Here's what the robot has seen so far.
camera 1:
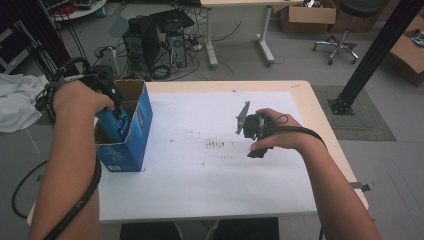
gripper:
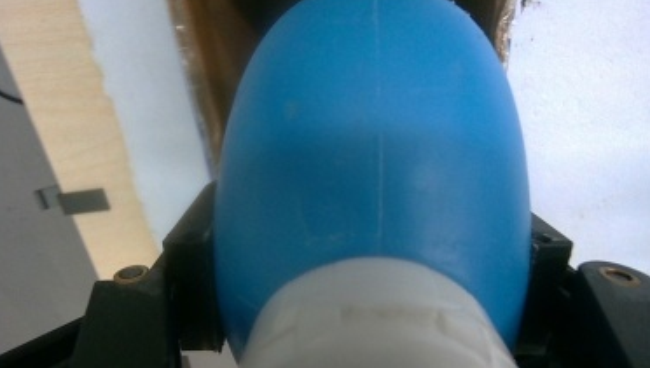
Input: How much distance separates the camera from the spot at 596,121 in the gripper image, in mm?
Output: About 286 mm
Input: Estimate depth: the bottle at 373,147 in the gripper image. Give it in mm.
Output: About 66 mm
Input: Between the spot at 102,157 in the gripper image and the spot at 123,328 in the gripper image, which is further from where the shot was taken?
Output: The spot at 102,157 in the gripper image
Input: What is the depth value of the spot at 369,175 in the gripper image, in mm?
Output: About 65 mm
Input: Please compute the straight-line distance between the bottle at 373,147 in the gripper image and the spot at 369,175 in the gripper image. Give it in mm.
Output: About 5 mm
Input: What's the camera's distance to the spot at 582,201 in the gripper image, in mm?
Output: About 309 mm
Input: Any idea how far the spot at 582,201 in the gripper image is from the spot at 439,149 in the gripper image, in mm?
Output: About 306 mm
